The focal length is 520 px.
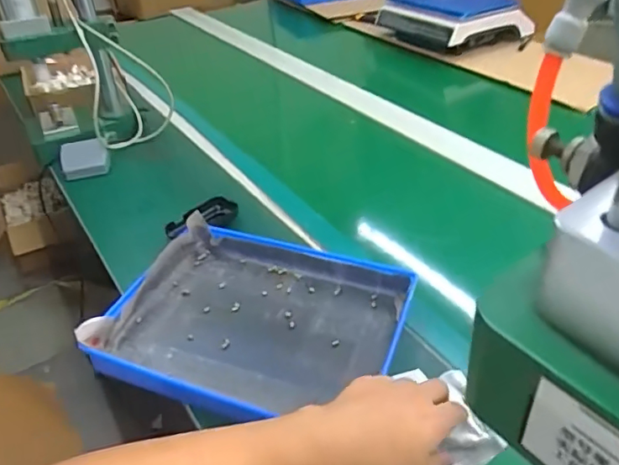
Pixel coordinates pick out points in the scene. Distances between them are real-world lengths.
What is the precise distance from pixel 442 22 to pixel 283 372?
1.117 metres

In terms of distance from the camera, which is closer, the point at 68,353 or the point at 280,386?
the point at 280,386

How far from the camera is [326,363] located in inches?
22.62

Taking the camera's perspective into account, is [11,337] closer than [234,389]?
No

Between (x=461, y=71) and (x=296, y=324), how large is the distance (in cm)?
112.9

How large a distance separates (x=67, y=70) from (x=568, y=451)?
132.8cm

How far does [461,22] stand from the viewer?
1326 millimetres

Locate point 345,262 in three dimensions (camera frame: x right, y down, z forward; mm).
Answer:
(47, 39, 674)

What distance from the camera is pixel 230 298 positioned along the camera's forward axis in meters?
0.663

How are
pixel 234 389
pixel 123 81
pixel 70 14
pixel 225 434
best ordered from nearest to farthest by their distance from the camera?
pixel 225 434 → pixel 234 389 → pixel 70 14 → pixel 123 81

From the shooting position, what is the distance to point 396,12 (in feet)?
4.606

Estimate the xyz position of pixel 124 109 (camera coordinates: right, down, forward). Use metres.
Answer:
(-0.377, -0.250, 1.054)

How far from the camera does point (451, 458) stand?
0.473 meters

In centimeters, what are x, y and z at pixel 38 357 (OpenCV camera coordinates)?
(-79.5, 36.6, 154.8)

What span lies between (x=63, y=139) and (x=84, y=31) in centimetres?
19.9

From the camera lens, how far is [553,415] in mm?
146

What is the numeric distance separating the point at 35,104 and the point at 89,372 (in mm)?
826

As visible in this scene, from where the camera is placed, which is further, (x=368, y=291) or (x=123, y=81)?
(x=123, y=81)

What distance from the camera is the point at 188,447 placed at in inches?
15.94

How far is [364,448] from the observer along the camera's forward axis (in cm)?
40.0

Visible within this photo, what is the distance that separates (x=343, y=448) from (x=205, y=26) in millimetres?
1678

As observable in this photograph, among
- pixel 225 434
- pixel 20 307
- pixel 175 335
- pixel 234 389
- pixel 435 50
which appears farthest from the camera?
pixel 20 307

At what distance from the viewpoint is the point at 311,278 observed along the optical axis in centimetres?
68.3
